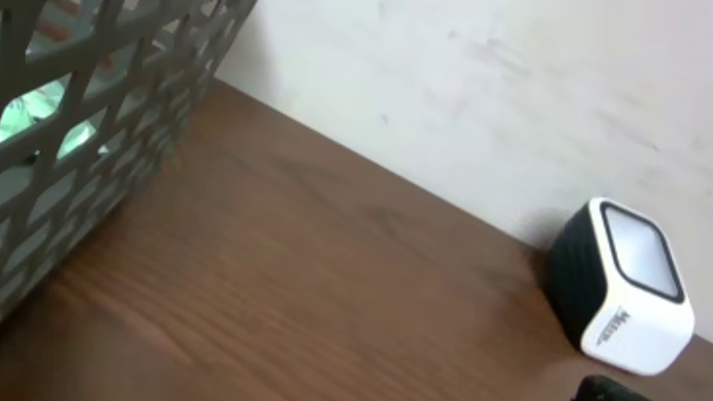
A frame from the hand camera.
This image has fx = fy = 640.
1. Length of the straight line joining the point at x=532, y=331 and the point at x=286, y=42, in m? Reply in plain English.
A string stretched from the point at x=532, y=331 to the point at x=286, y=42 would measure 0.326 metres.
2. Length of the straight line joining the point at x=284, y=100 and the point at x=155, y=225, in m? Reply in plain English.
A string stretched from the point at x=284, y=100 to the point at x=155, y=225 would measure 0.261 metres.
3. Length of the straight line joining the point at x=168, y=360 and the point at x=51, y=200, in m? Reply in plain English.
A string stretched from the point at x=168, y=360 to the point at x=51, y=200 would measure 0.147 metres.
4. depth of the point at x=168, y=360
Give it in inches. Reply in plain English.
The distance between the lens and the point at x=168, y=360 is 12.1 inches.
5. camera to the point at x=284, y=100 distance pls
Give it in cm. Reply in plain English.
In camera coordinates, the point at x=284, y=100 has a depth of 61.3 centimetres.
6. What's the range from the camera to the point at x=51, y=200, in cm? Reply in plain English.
The point at x=51, y=200 sits 18.5 centimetres from the camera.
